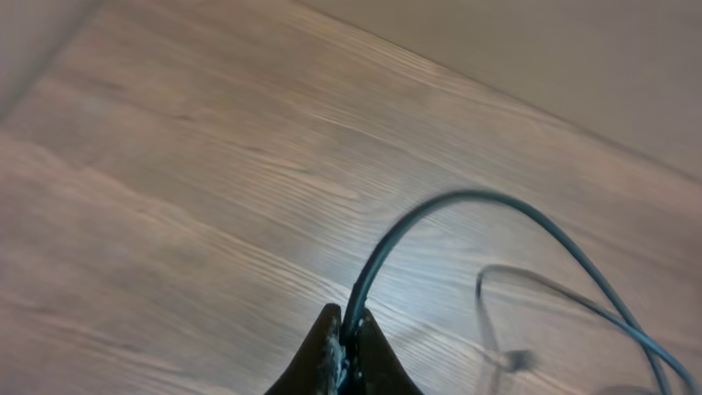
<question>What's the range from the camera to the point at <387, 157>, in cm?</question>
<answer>51.4</answer>
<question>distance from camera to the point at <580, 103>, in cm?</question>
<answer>52.8</answer>
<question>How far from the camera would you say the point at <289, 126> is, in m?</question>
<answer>0.509</answer>
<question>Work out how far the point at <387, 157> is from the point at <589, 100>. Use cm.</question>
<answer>30.8</answer>
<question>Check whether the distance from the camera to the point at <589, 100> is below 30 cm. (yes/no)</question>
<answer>No.</answer>
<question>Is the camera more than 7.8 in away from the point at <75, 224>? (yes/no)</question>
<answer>Yes.</answer>
